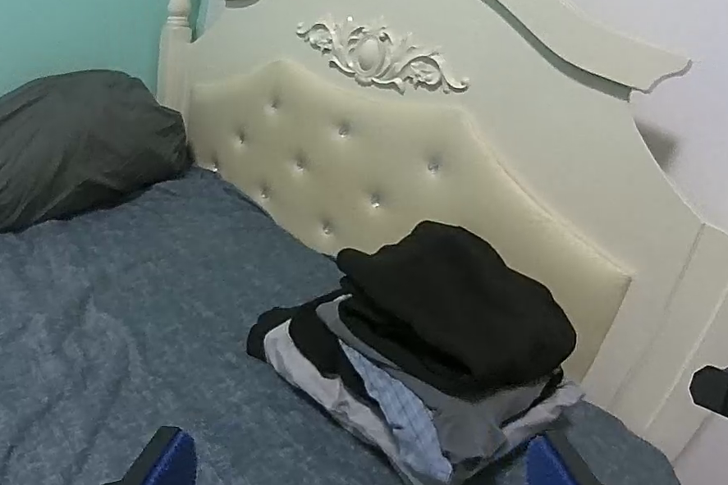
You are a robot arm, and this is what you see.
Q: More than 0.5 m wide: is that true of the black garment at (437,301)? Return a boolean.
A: False
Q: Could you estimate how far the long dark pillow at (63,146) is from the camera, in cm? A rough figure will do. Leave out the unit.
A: 87
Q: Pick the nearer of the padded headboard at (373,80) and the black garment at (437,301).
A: black garment
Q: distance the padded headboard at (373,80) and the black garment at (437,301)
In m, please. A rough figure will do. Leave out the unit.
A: 0.48
